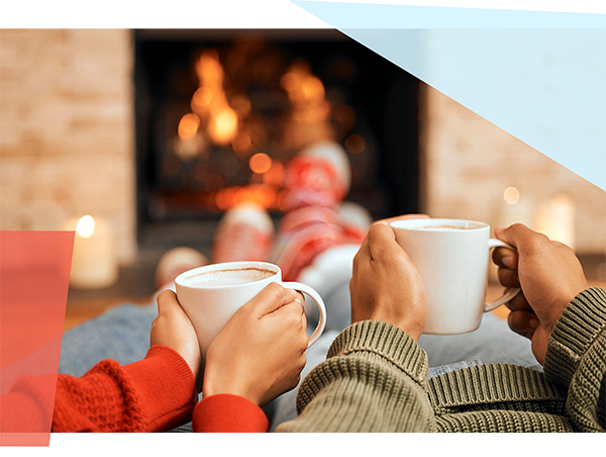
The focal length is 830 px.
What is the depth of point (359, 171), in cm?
222.3
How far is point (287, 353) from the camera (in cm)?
65.2
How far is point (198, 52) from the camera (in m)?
2.15
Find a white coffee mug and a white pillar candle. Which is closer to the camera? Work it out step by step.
White coffee mug: pixel (231, 298), depth ≈ 64.4 cm
White pillar candle: pixel (93, 254), depth ≈ 192.2 cm
Comparison: 64.4 < 192.2
Answer: white coffee mug
